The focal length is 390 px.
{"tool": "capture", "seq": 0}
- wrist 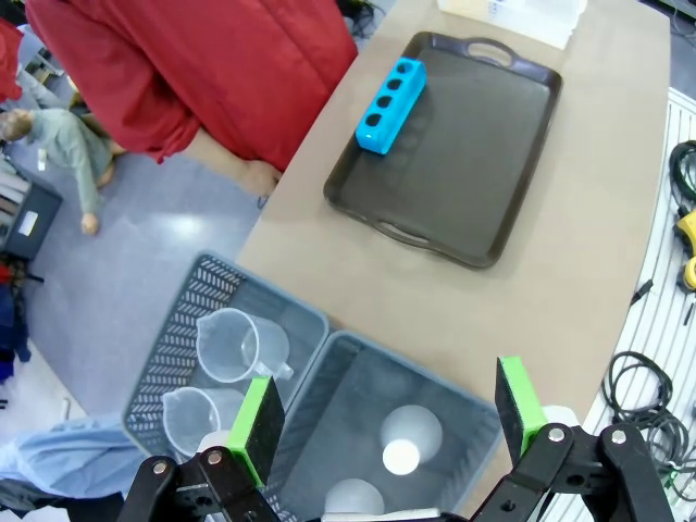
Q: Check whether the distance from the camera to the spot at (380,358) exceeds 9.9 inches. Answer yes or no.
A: yes
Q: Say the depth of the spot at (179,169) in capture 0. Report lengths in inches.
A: 77.4 inches
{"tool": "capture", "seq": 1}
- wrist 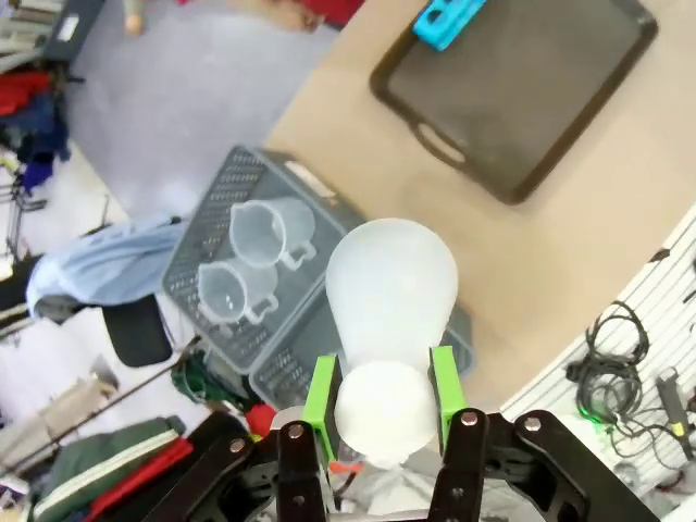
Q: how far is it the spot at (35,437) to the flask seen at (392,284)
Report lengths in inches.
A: 125.6 inches
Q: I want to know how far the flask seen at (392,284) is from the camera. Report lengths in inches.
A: 7.5 inches
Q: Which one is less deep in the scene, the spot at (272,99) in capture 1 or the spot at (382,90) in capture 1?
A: the spot at (382,90) in capture 1
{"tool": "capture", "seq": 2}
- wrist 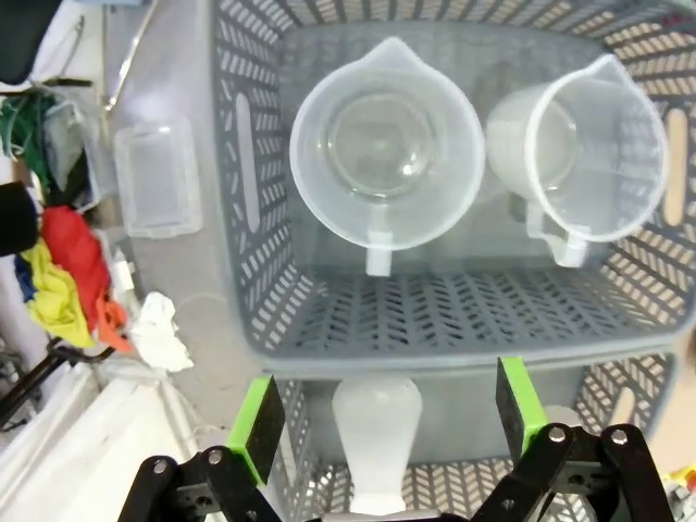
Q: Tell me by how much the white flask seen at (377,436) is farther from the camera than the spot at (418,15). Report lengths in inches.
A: 1.8 inches
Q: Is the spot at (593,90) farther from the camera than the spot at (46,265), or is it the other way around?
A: the spot at (46,265)
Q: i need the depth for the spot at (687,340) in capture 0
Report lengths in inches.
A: 21.5 inches
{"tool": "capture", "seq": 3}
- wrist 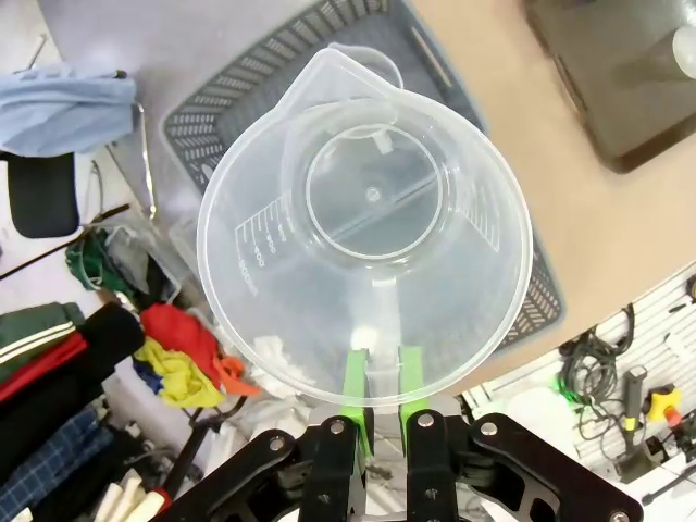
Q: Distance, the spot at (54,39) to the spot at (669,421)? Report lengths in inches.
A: 108.6 inches
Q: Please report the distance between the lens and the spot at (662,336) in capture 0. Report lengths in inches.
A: 22.2 inches
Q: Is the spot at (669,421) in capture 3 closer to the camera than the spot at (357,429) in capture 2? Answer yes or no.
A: no
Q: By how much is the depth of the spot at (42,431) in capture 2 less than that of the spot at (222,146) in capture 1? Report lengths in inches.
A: 25.8 inches
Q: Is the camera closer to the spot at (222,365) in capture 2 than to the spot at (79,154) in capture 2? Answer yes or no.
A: no
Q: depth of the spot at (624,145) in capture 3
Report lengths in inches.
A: 17.6 inches
